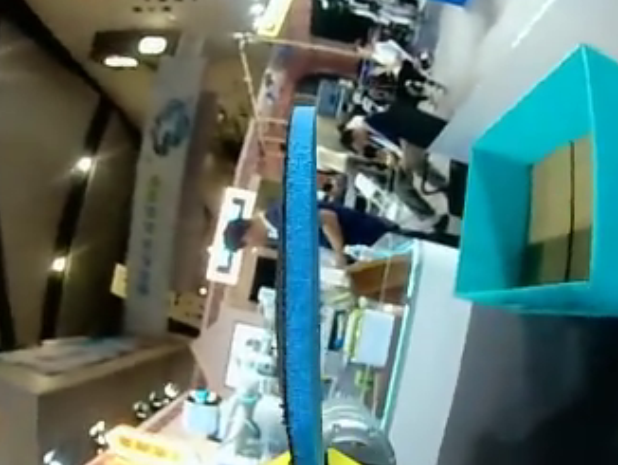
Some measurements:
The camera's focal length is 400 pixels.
depth at the surface at (80, 446) (m): 4.2
the surface at (118, 0) range from camera (m): 5.2
the surface at (298, 162) distance to camera (m): 0.1
the surface at (450, 304) distance from the insole at (300, 276) (m): 1.4
measured distance the surface at (465, 429) to the surface at (80, 446) (m): 5.5
the surface at (114, 8) depth value (m): 5.3
nearest to cam (the insole at (300, 276)|the surface at (450, 304)): insole at (300, 276)
